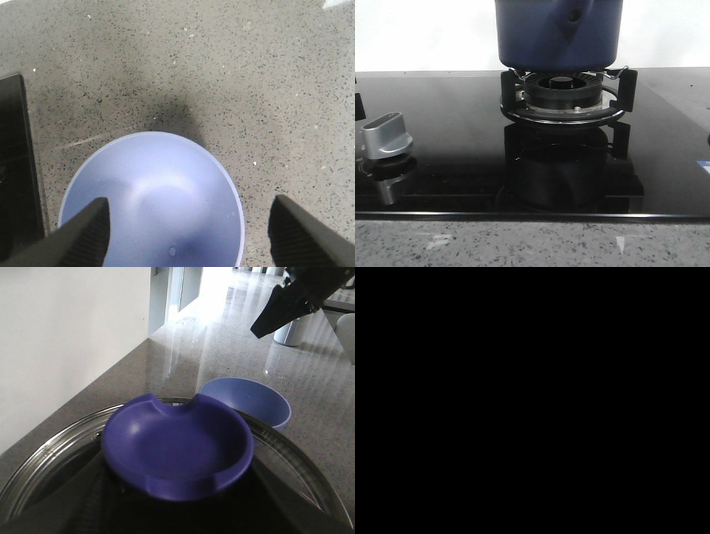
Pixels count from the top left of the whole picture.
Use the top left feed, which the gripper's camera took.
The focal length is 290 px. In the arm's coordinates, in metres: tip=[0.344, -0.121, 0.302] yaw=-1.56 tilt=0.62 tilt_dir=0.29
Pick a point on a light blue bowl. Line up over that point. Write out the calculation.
Light blue bowl: at (155, 209)
Spot straight below the gripper: (224, 211)
Offset right in the picture ≈ -0.074 m
Offset up in the picture ≈ 0.004 m
Picture right, in the arm's axes = (cos(yaw), sin(yaw)) = (cos(-1.56), sin(-1.56)) = (0.011, -1.000)
Picture up, in the arm's axes = (-sin(yaw), cos(yaw)) = (1.000, 0.011)
Move = offset right * picture right + offset up * picture up = -0.074 * (0.011, -1.000) + 0.004 * (1.000, 0.011) = (0.003, 0.074) m
Target = tip + move = (0.344, -0.121) + (0.003, 0.074) = (0.347, -0.047) m
Distance to move = sqrt(0.003^2 + 0.074^2) = 0.074 m
Already lined up (within 0.02 m)? 0.074 >= 0.02, so no
